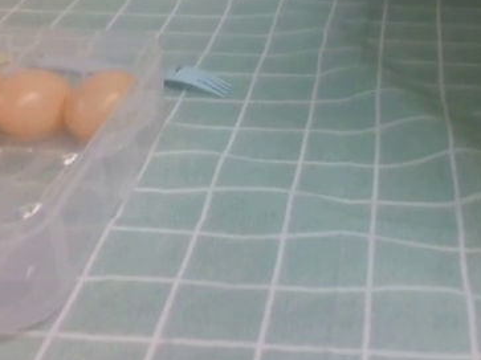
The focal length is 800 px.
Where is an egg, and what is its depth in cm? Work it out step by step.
Location: (90, 103)
Edge pixels: (68, 130), (116, 72)
Span in the image = sqrt((116 - 68)**2 + (130 - 72)**2) = 75 px
Actual span ~ 4.6 cm
Distance = focal length * actual span / span in the image = 800 * 4.6 / 75 = 49.1 cm
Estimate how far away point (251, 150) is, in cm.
50.6
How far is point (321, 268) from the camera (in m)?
0.405
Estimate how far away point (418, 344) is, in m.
0.358
